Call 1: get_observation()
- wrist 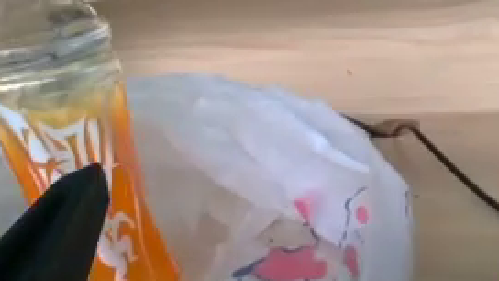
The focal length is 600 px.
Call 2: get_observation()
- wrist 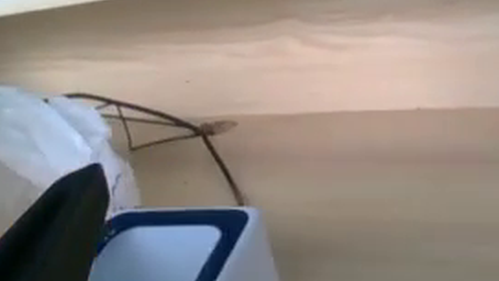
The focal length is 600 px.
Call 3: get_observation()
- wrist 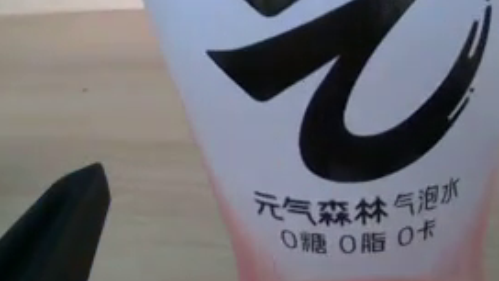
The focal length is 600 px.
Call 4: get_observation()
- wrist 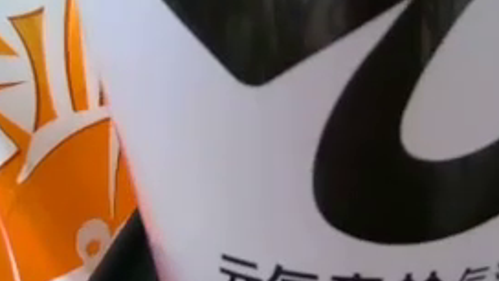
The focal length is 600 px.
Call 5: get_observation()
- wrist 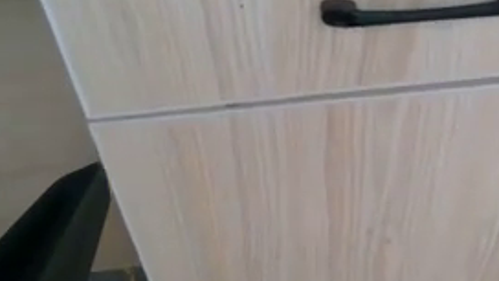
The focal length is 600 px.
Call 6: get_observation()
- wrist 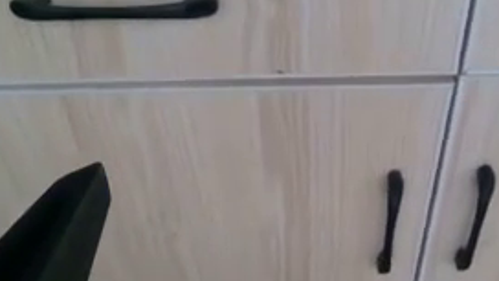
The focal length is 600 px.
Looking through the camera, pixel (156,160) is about 51 cm away.
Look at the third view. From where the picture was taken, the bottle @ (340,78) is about 8 cm away.
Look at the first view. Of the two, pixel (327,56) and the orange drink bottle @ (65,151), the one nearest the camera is the orange drink bottle @ (65,151).
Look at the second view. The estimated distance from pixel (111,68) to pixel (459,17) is 42 cm.
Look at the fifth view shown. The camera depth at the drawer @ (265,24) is 38 cm.
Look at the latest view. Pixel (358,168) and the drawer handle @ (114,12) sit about 24 cm from each other.
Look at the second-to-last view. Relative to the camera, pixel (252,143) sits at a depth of 46 cm.
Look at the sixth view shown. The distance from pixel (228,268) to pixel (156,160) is 17 cm.
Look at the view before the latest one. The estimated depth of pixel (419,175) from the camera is 50 cm.
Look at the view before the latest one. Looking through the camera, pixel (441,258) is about 60 cm away.
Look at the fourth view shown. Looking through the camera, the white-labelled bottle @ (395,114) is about 5 cm away.
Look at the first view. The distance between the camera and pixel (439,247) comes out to 36 cm.
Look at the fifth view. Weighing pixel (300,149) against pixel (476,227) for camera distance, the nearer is pixel (300,149).
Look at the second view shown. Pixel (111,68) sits 76 cm from the camera.
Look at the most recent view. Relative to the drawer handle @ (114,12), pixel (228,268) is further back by 23 cm.
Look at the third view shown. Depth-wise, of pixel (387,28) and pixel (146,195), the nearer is pixel (387,28).
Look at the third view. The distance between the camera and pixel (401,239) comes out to 10 cm.
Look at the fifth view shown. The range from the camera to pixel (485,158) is 50 cm.
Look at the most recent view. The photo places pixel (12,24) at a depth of 42 cm.
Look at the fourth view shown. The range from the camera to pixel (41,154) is 12 cm.
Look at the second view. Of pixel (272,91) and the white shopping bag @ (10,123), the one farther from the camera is pixel (272,91).
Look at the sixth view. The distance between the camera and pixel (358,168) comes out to 51 cm.
